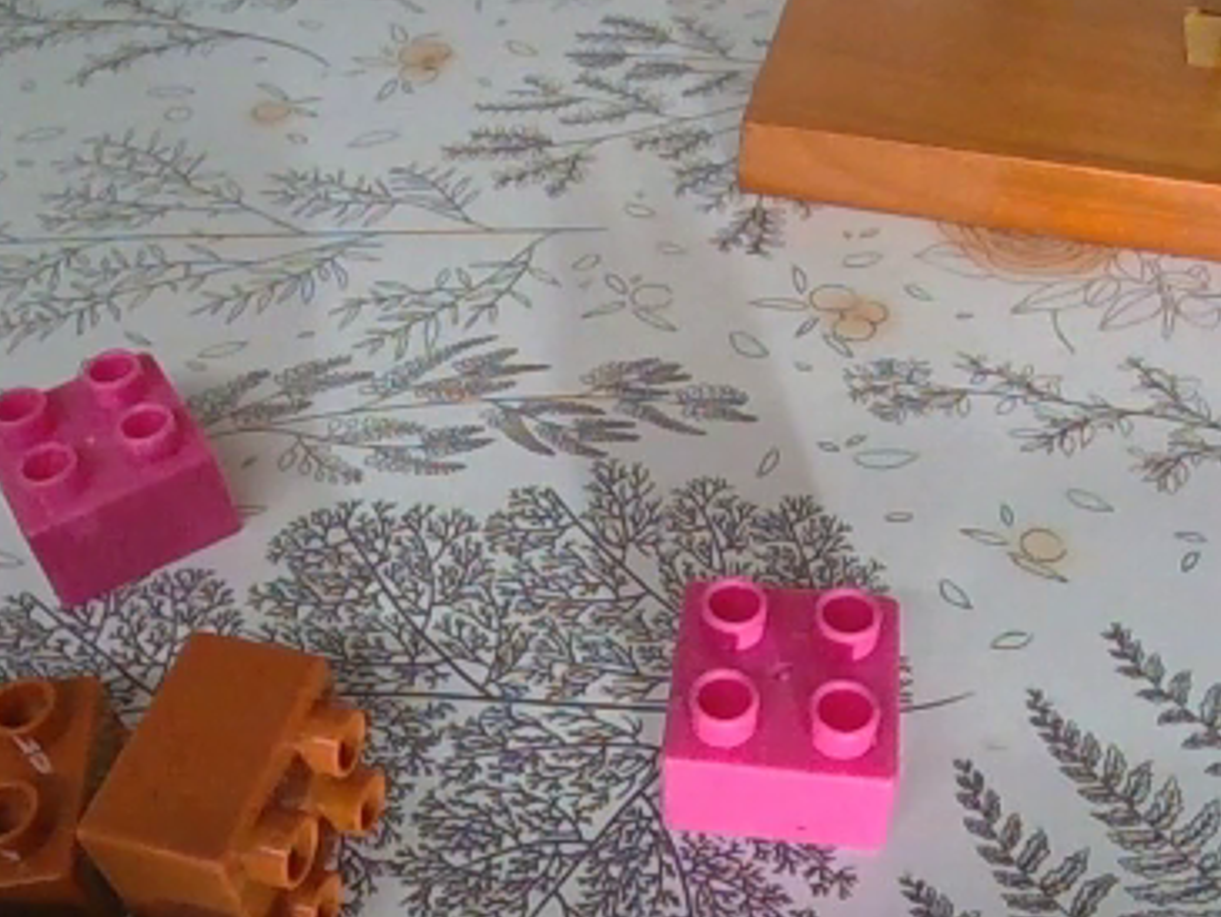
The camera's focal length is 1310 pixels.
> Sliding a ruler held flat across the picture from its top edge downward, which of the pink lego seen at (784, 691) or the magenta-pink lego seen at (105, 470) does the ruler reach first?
The magenta-pink lego.
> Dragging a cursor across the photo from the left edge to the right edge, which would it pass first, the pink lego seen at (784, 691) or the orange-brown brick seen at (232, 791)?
The orange-brown brick.
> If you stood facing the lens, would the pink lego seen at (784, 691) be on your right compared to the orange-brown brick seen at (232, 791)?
No.
